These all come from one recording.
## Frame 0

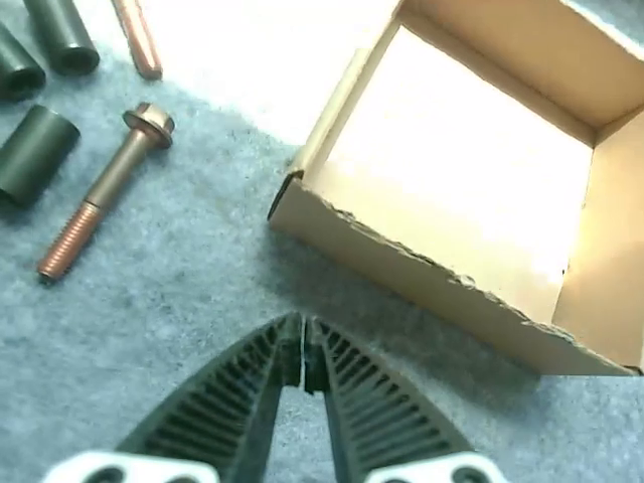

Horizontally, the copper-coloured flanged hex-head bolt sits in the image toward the left.
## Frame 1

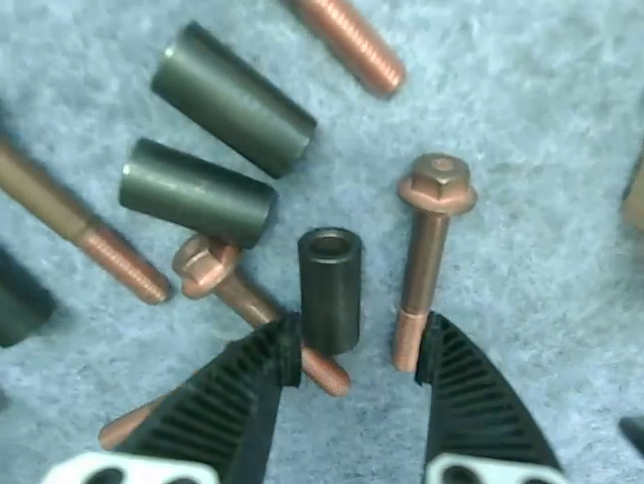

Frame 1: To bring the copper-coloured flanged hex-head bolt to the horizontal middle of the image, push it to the left.
